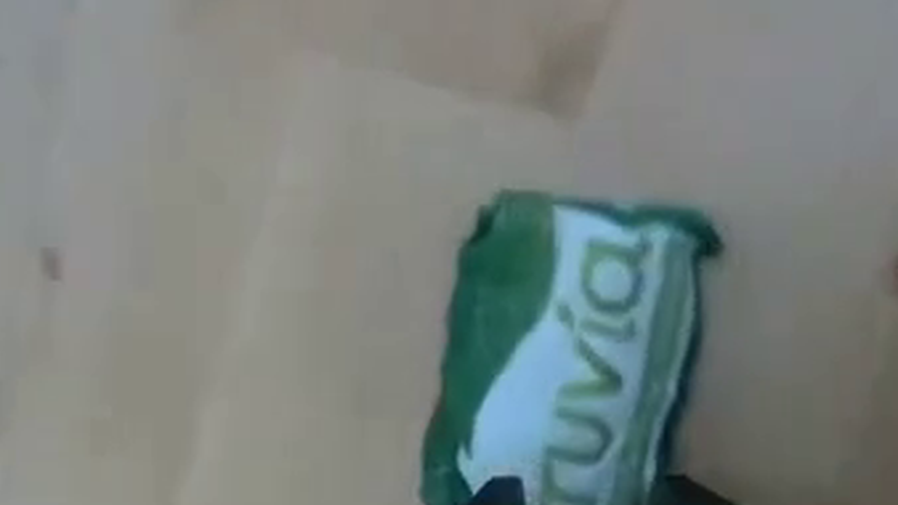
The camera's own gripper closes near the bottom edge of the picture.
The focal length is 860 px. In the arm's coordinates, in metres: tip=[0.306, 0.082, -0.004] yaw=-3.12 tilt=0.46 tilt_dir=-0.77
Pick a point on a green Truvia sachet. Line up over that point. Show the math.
Green Truvia sachet: pixel (575, 314)
Spot straight below the gripper: (581, 502)
Offset right in the picture ~ 0.000 m
Offset up in the picture ~ 0.023 m
Picture right, in the arm's axes = (cos(yaw), sin(yaw)) = (cos(-3.12), sin(-3.12)) = (-1.000, -0.022)
Picture up, in the arm's axes = (-sin(yaw), cos(yaw)) = (0.022, -1.000)
Move = offset right * picture right + offset up * picture up = 0.000 * (-1.000, -0.022) + 0.023 * (0.022, -1.000) = (0.001, -0.023) m
Target = tip + move = (0.306, 0.082) + (0.001, -0.023) = (0.307, 0.059) m
Distance to move = sqrt(0.001**2 + (-0.023)**2) = 0.023 m
Already lined up (within 0.02 m)? 0.023 >= 0.02, so no
